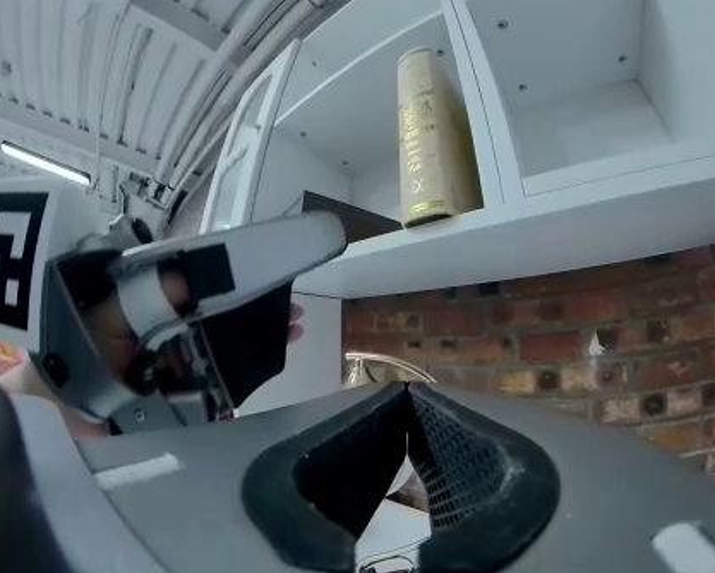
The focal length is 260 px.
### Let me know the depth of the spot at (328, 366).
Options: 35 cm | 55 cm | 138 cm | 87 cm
55 cm

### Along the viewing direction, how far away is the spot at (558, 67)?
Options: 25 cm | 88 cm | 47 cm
25 cm

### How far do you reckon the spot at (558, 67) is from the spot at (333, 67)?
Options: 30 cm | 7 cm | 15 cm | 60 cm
60 cm

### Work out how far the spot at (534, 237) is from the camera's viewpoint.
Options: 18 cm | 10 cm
18 cm

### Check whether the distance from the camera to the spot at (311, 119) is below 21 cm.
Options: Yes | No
No

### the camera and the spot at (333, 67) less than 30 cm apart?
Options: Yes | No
No

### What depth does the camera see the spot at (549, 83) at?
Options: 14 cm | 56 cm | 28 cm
28 cm

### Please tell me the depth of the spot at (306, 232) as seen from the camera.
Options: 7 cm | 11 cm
11 cm

